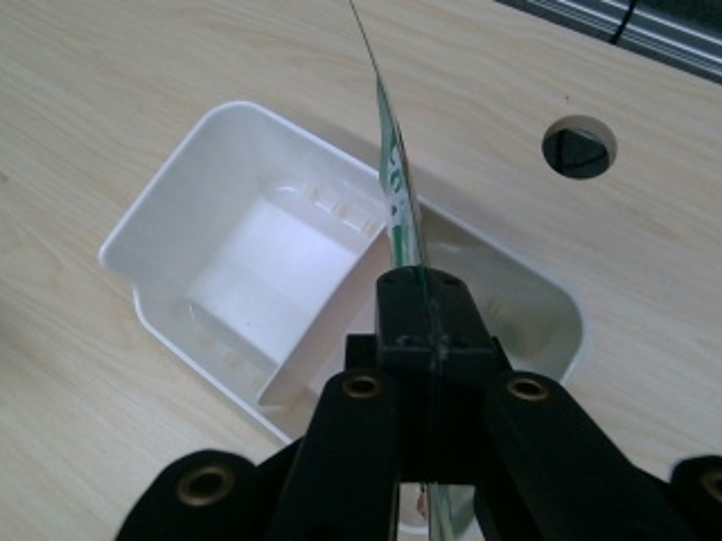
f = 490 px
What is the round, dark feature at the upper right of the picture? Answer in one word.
Hole
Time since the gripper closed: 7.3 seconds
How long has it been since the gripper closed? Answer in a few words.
7.3 seconds
Give the depth of the tray near 172,215 relative to the camera. Tell me briefly.
Around 11.7 inches.
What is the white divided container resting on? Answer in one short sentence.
The white container is resting on a light wood-grain tabletop.
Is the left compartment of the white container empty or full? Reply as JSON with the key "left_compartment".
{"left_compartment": "empty"}
how far is the tray near 172,215 from point 594,75 in real life
Tell me briefly.
Estimated: 12.0 inches.
